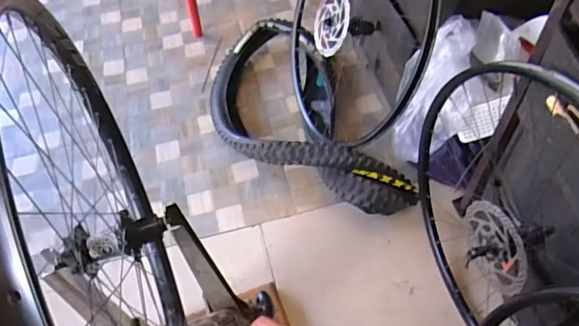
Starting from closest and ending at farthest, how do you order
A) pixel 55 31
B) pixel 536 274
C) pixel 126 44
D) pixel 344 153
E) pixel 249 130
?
pixel 55 31
pixel 536 274
pixel 344 153
pixel 249 130
pixel 126 44

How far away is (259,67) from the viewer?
1495mm

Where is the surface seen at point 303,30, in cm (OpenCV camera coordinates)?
(4.3, -40.6, 144.1)

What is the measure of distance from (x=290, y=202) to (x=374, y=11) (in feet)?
1.843

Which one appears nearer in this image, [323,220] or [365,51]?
[323,220]

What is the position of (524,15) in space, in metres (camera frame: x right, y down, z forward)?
(0.506, -0.317, 1.015)

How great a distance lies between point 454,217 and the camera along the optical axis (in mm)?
1123

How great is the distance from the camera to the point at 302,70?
1.407m

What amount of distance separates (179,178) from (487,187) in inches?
29.97

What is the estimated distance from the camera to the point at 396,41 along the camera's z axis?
3.892 feet

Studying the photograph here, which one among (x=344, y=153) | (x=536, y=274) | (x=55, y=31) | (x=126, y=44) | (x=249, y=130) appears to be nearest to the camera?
(x=55, y=31)

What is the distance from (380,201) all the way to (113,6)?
4.171ft

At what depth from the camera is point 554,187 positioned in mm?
720

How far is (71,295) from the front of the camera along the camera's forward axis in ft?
2.020

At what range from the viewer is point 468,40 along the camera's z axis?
930mm

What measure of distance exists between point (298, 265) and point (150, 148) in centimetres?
54.6

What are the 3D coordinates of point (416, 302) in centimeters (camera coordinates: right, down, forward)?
(27.6, 30.3, 102.5)

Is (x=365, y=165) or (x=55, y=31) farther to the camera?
(x=365, y=165)

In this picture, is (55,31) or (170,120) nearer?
(55,31)

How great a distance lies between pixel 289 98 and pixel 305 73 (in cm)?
8.6

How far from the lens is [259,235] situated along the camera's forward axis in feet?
3.789

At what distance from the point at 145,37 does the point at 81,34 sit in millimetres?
231

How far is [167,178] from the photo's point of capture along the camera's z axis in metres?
1.262
